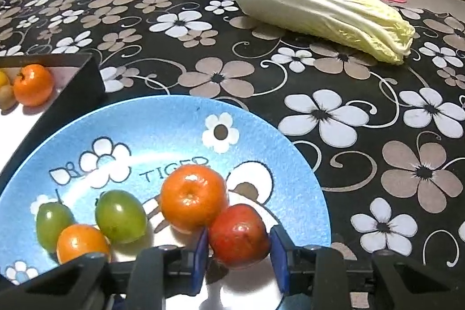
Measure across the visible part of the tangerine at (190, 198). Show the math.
Actual size: about 3.8 cm
Edge pixels: (168, 221), (217, 172)
Size in pixels = sqrt((217 - 168)^2 + (221 - 172)^2) = 69 px
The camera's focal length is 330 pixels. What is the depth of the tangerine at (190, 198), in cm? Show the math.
Distance from the camera = focal length * actual size / size in pixels = 330 * 3.8 / 69 = 18.2 cm
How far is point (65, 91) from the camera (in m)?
0.24
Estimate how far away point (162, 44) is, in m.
0.35
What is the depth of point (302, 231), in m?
0.17
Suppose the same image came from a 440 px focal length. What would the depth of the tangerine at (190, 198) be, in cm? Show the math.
Distance from the camera = focal length * actual size / size in pixels = 440 * 3.8 / 69 = 24.2 cm
